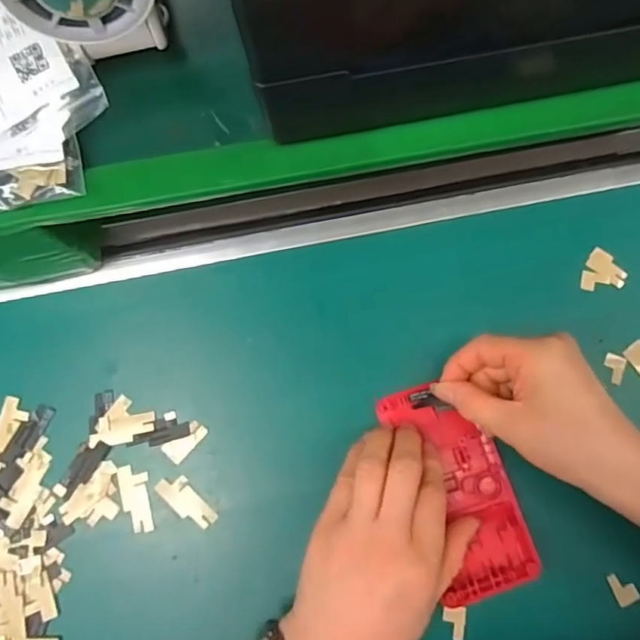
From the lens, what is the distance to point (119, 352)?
86.3cm

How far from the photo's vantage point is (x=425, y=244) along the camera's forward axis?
0.803 metres

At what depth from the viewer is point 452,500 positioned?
0.350m

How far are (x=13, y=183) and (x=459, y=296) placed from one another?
63.7cm

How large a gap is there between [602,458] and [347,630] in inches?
6.16

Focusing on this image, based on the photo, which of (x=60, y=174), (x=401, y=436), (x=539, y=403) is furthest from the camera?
(x=401, y=436)

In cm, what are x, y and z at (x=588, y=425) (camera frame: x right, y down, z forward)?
(14.1, 5.4, 29.8)

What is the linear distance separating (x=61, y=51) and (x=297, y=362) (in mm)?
673

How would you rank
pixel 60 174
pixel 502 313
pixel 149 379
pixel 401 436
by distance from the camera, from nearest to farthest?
pixel 60 174, pixel 401 436, pixel 502 313, pixel 149 379

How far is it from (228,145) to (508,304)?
1.949 ft

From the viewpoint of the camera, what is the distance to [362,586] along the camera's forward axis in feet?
0.981

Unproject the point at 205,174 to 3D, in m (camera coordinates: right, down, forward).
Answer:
(-0.058, -0.075, 0.287)

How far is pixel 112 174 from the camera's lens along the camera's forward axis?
0.276 metres

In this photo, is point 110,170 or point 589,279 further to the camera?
point 589,279

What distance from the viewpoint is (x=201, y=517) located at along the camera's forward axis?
1.182ft

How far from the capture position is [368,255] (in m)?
0.818

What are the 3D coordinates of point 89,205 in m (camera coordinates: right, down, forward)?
(-0.112, -0.057, 0.278)

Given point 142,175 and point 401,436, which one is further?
point 401,436

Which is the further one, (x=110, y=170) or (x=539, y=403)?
(x=539, y=403)

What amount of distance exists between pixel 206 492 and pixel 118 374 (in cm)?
54.8

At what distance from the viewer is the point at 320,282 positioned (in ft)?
2.774

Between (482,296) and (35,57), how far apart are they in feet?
2.133

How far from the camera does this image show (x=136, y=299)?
33.96 inches
